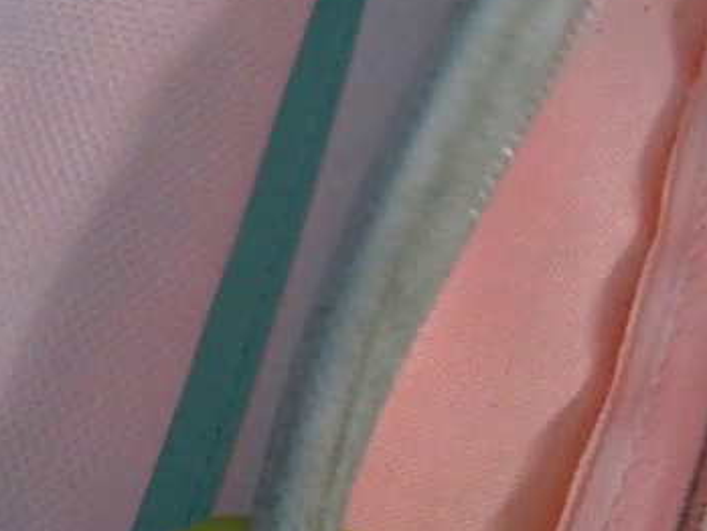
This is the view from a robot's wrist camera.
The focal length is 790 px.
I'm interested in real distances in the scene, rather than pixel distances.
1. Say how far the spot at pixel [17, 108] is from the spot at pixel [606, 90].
10.2cm
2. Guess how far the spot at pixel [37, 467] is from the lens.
11.5cm
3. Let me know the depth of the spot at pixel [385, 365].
6.2cm
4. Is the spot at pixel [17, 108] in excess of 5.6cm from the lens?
Yep
